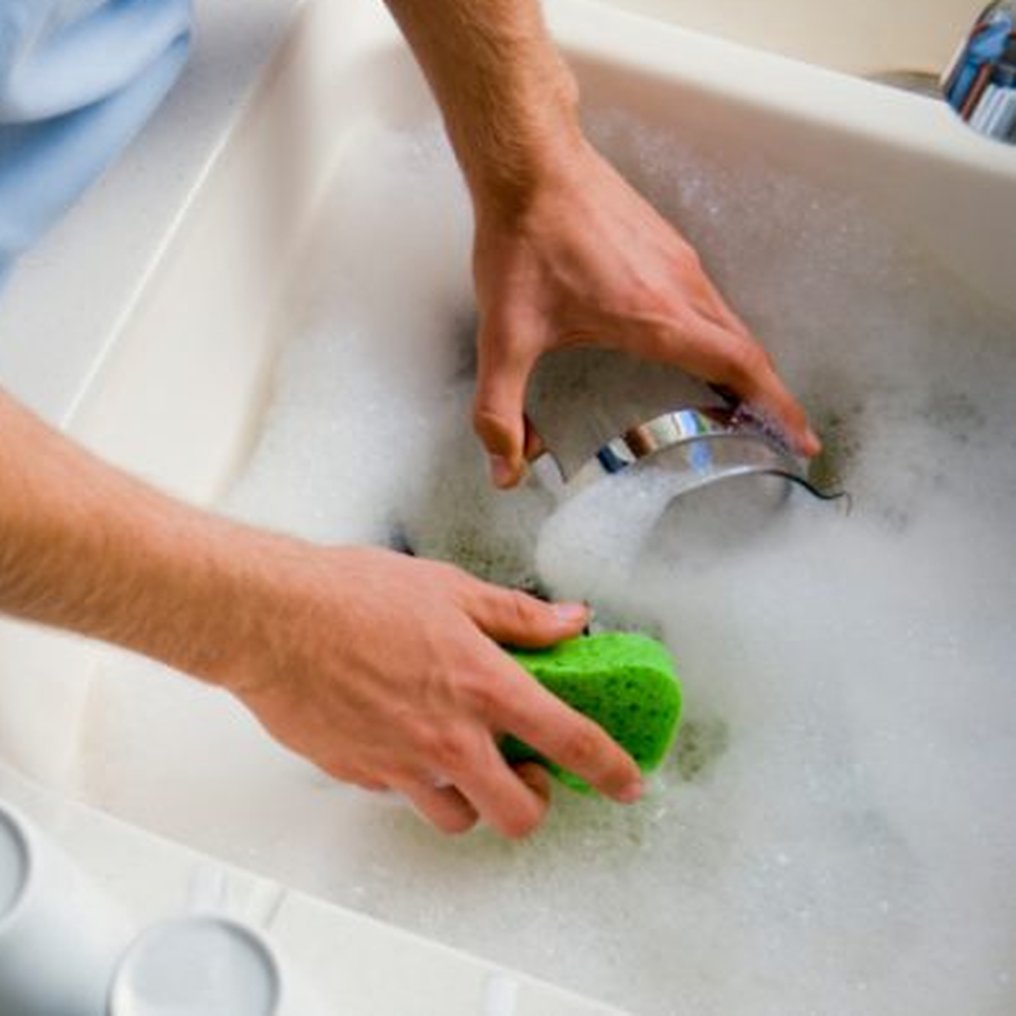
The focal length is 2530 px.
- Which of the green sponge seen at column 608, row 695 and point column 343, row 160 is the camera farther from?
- It would be point column 343, row 160.
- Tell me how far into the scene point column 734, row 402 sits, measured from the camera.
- Maybe 1.27 metres.
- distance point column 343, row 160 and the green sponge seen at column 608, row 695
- Best guess: 0.39 metres.
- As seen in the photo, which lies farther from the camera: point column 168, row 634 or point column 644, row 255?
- I think point column 644, row 255.
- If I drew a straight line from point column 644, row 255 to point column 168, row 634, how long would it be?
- The distance is about 0.36 metres.
